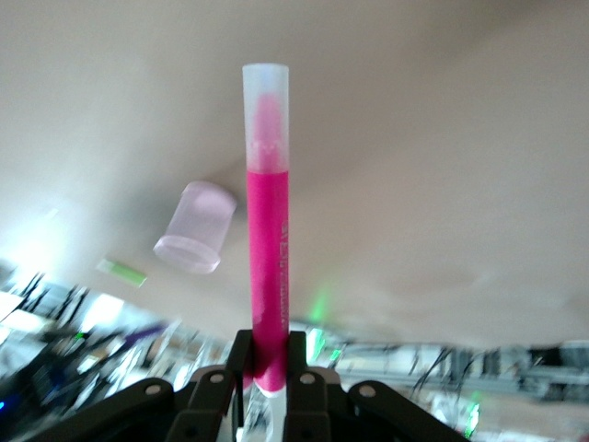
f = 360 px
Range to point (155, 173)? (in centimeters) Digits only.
51.5
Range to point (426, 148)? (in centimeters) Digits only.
35.5
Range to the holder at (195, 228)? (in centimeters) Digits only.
48.8
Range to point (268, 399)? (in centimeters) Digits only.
14.7
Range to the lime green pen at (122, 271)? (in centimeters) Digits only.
98.3
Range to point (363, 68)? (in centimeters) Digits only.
29.7
